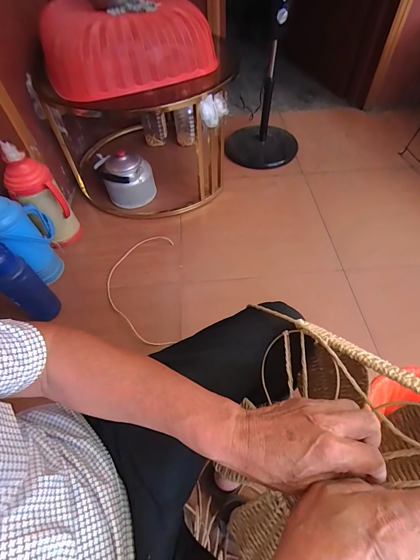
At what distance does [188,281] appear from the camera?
1.049 meters

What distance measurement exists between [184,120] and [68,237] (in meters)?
0.861

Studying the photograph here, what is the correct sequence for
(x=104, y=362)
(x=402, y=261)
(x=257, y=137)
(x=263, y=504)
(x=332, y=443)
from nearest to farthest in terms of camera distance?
1. (x=332, y=443)
2. (x=104, y=362)
3. (x=263, y=504)
4. (x=402, y=261)
5. (x=257, y=137)

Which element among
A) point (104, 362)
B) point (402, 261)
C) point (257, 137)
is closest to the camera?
point (104, 362)

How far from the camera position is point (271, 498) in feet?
1.211

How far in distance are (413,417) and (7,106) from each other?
1164mm

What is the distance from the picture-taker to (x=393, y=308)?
3.246ft

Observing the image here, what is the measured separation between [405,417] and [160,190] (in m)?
1.190

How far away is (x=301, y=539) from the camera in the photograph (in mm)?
231

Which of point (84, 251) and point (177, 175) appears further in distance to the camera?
point (177, 175)

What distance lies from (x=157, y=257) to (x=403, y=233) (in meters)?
0.958

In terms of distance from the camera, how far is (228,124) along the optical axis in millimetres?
1688

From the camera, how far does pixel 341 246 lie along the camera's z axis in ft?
3.712

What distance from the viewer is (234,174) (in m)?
1.361

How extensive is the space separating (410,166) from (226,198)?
914 millimetres

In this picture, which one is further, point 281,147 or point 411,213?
point 281,147

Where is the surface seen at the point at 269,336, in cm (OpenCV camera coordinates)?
(8.4, 8.0, 41.8)

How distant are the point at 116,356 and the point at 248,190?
1164 mm

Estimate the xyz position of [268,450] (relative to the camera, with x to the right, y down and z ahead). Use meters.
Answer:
(0.055, 0.159, 0.276)

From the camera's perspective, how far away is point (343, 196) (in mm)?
1302

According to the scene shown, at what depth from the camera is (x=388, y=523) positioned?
224mm

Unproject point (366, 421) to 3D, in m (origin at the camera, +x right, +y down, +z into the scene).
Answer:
(0.150, 0.136, 0.284)

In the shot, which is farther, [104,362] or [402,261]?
[402,261]
